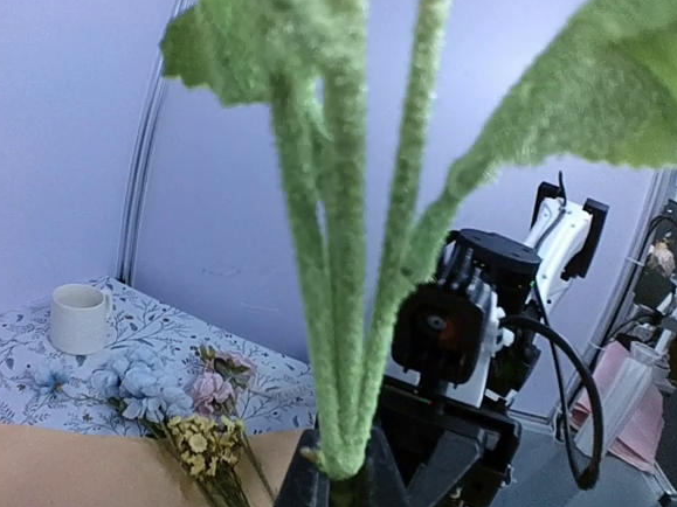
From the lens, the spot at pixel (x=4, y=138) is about 17.6 in away.
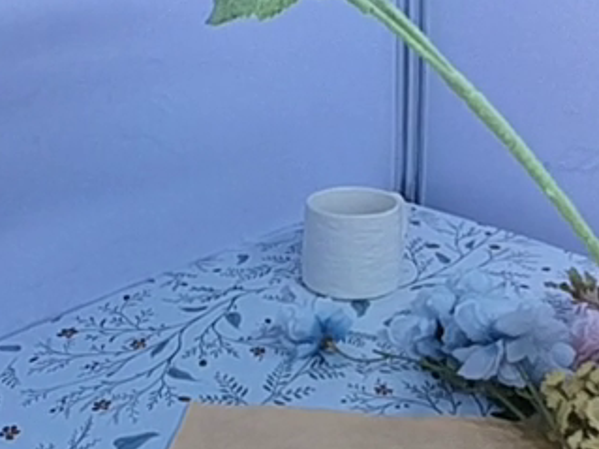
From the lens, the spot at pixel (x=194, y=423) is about 17.1 in away.
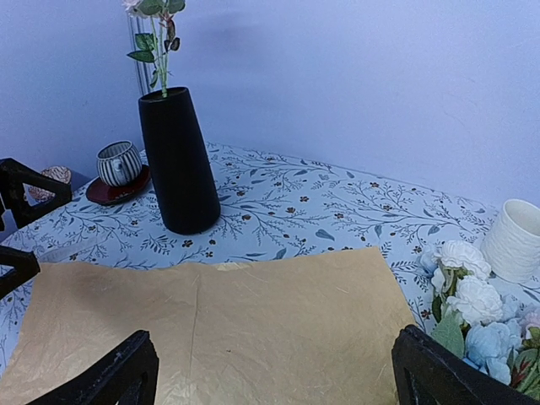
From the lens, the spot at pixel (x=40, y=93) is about 19.0 in away.
